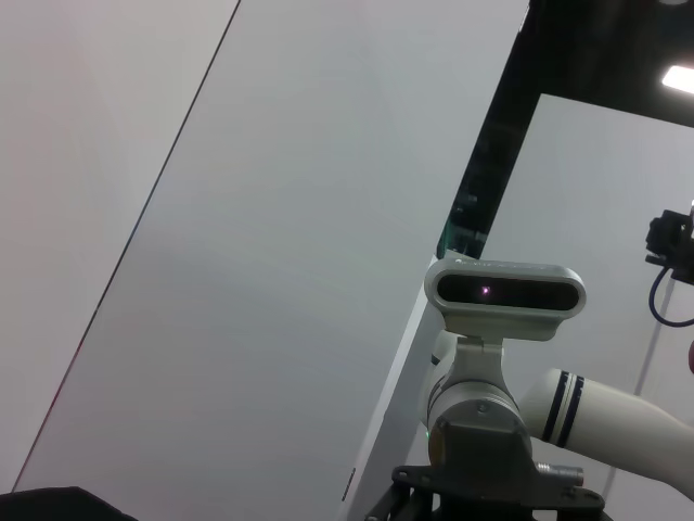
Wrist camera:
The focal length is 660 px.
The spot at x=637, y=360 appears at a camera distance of 1388 millimeters.
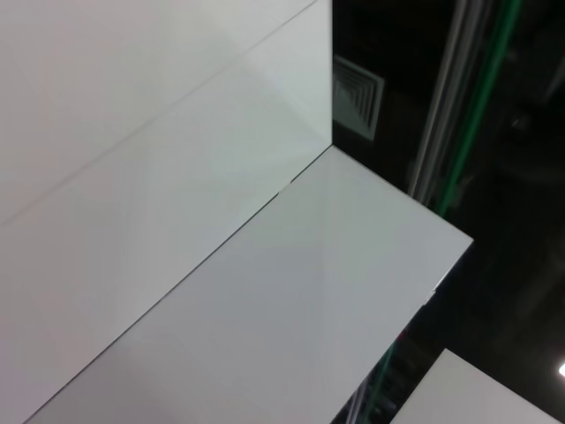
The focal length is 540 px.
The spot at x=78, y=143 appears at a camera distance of 719 millimeters.
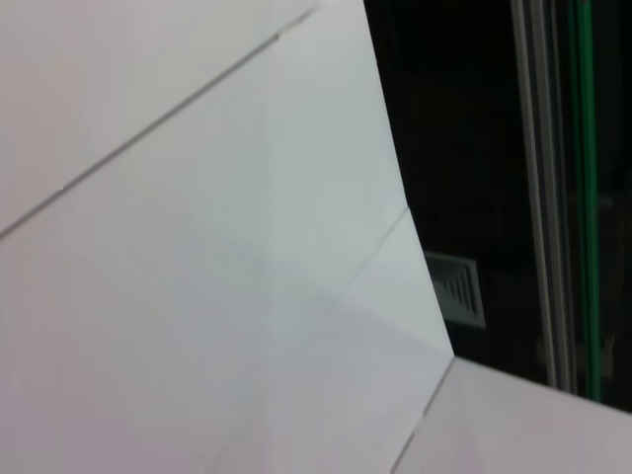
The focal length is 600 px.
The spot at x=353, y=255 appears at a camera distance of 967 millimeters.
